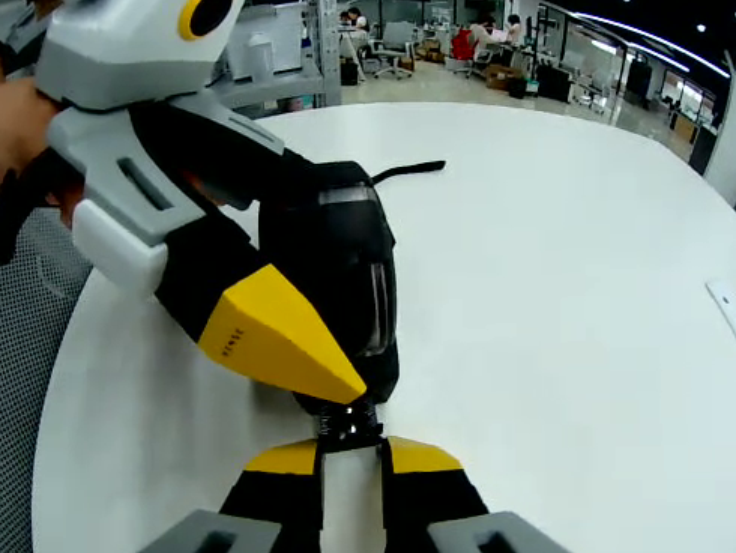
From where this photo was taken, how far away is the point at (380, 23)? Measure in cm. 388.1 cm
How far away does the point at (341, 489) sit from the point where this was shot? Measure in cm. 10.7 cm
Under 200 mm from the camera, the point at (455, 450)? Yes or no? yes
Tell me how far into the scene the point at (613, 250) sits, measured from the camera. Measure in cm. 20.8 cm
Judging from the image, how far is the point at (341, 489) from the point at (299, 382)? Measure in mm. 61 mm
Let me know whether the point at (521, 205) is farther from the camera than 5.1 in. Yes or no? yes
